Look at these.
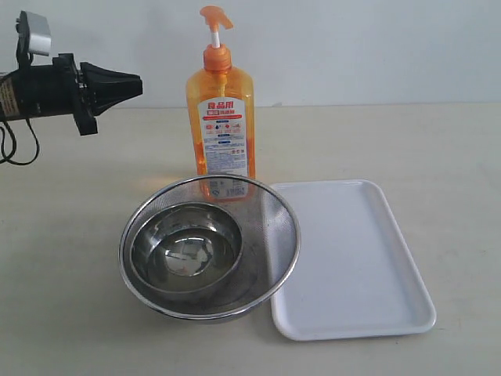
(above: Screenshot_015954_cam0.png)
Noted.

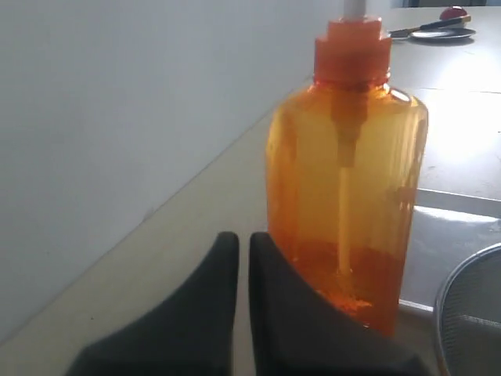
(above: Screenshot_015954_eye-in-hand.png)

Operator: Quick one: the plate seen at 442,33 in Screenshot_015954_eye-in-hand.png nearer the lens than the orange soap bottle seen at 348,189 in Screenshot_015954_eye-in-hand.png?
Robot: nope
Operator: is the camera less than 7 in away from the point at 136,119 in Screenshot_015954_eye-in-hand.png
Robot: nope
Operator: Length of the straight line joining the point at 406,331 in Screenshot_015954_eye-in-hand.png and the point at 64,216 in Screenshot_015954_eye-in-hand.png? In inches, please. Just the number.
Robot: 12.1
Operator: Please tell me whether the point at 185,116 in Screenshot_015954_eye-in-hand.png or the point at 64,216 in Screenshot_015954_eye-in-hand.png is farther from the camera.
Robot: point at 185,116 in Screenshot_015954_eye-in-hand.png
